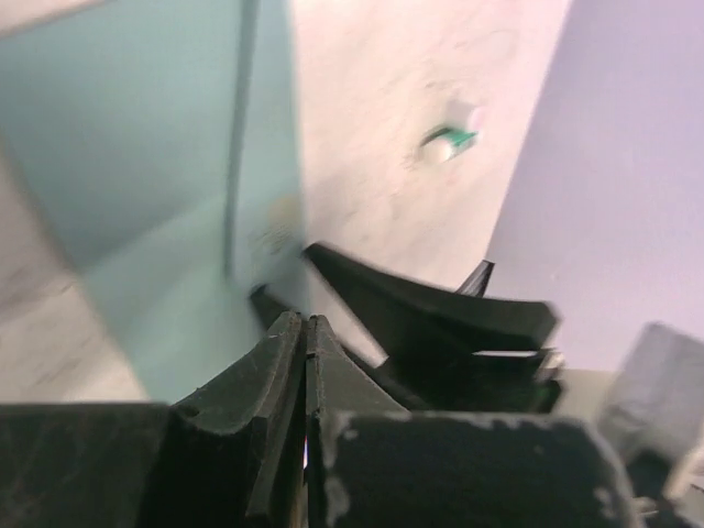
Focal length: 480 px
Question: How far away does the spot at pixel (581, 234) sit from the point where this was shot?
Answer: The camera depth at the spot at pixel (581, 234) is 28.0 inches.

Question: Depth of the spot at pixel (526, 125) from the viewer?
Answer: The camera depth at the spot at pixel (526, 125) is 24.3 inches.

Question: Judging by depth only, is the spot at pixel (92, 264) nearer to the viewer than the spot at pixel (315, 331)?
Answer: no

Question: Find the distance between the spot at pixel (340, 261) and the camera.
Answer: The estimated depth of the spot at pixel (340, 261) from the camera is 9.3 inches.

Question: the depth at the spot at pixel (12, 81)?
Answer: Measured from the camera, the spot at pixel (12, 81) is 4.2 inches away.

